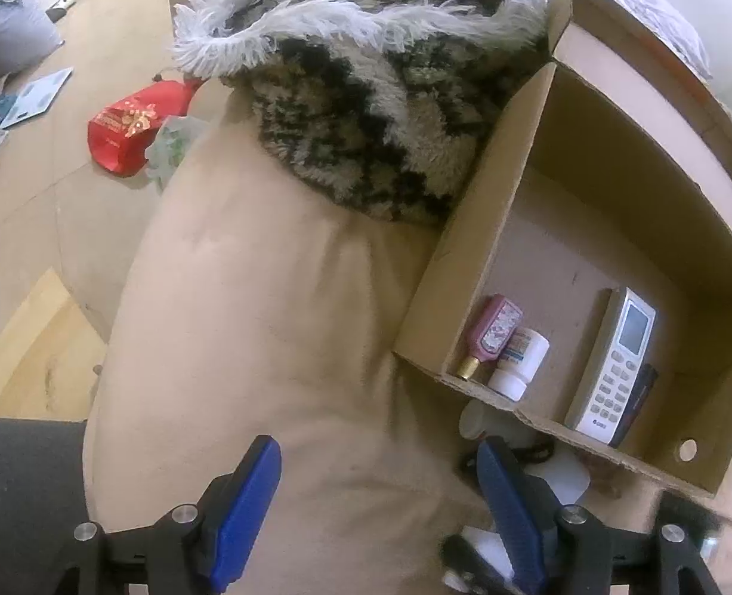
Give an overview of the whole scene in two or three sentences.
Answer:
A large beige, fabric-like surface fills the middle of the view, with an open cardboard box on the right and a fluffy black, grey and white textile at the top. A red bag and some other items lie on the floor at the upper left. The two fingers of a gripper reach in from the bottom edge.
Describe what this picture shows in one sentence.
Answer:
A gripper with blue-padded fingers is held over a beige padded surface, where an open cardboard box holds a remote control, two small bottles and a dark object.
How far is the white remote @ (616, 367) from me, looking through this camera? Round it.
Answer:
~23 centimeters
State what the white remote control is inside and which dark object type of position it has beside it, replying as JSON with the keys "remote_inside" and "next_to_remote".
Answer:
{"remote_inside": "open cardboard box", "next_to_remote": "slim black object"}
